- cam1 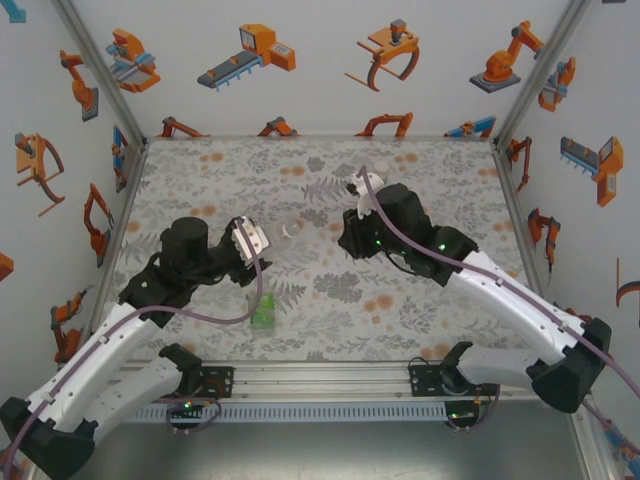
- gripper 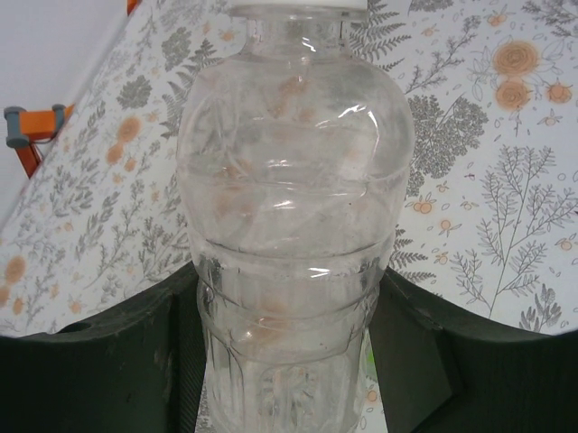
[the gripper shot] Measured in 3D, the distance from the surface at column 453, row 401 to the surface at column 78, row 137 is 611 millimetres.
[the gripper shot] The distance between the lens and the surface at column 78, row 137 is 540 millimetres.
